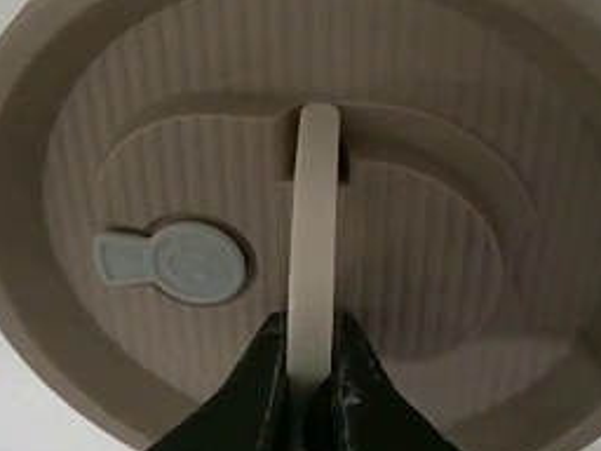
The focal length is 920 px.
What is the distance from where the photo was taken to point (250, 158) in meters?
0.132

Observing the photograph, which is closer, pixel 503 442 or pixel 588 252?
pixel 588 252

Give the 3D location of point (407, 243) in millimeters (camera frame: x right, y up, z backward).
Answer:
(16, -3, -137)

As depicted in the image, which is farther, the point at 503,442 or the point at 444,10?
the point at 503,442

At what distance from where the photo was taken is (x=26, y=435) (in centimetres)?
26.9

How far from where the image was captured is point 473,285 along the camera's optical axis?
14.1 centimetres

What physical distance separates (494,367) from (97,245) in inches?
2.65

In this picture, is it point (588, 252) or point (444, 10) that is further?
point (588, 252)

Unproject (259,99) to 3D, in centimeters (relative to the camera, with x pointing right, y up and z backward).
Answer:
(-0.6, 1.8, -12.8)

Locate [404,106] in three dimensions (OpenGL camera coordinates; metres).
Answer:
(0.014, 0.016, -0.126)

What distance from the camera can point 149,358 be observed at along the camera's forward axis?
16.0 cm

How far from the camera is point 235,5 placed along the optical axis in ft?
0.395

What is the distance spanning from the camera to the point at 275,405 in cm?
10.7

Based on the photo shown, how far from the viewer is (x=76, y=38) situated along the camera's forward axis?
0.414ft

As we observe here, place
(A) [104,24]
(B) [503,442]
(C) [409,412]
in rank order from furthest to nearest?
(B) [503,442]
(A) [104,24]
(C) [409,412]

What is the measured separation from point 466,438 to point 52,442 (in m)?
0.150

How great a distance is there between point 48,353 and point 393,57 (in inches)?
3.12

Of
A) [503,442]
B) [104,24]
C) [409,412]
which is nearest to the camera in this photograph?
[409,412]

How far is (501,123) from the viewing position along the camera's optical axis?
4.94 inches

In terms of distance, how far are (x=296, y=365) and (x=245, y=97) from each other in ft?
0.123

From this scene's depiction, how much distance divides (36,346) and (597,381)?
93 millimetres

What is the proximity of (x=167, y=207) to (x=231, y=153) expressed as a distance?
15 mm

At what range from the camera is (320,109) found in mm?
127
